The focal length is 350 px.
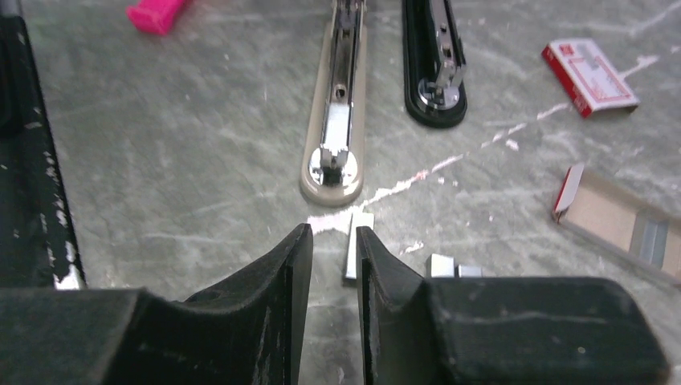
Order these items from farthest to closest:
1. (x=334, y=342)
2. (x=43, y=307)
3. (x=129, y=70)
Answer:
1. (x=129, y=70)
2. (x=334, y=342)
3. (x=43, y=307)

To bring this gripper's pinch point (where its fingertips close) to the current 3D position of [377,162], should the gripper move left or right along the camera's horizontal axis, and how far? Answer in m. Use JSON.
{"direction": "right", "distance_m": 0.024}

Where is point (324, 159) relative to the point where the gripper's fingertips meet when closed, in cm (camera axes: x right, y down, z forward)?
(-0.6, -3.5, 3.4)

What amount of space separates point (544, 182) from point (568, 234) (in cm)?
3.5

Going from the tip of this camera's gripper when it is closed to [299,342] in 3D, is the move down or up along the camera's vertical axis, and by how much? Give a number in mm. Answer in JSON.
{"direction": "down", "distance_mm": 31}

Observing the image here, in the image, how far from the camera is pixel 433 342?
0.034m

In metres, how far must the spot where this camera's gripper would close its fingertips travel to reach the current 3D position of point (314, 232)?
0.043

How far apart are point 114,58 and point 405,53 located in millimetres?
210

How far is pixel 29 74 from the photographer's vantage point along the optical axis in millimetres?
229

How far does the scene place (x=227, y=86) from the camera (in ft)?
0.781

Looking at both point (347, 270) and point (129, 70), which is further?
point (129, 70)

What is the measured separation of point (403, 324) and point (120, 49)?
0.953 ft

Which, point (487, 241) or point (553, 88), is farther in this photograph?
point (553, 88)

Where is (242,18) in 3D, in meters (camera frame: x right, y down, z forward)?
(-0.082, -0.136, 0.273)

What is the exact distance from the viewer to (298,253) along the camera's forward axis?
0.115 metres

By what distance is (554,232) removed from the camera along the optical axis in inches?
7.89

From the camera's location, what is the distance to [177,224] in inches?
7.38

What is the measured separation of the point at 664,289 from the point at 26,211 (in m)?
0.346

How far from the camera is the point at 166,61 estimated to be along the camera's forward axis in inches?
9.66

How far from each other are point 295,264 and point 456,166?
0.469 feet

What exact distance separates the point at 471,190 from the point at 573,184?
0.058 m

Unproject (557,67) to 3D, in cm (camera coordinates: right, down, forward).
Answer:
(15.9, -9.3, 26.1)

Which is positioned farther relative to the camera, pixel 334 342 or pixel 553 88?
pixel 553 88

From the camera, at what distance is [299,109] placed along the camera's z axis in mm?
232

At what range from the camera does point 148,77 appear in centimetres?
23.7

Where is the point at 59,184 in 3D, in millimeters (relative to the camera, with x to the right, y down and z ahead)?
(-161, -4, 194)

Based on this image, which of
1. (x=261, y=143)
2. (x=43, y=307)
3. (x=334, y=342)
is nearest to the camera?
(x=43, y=307)
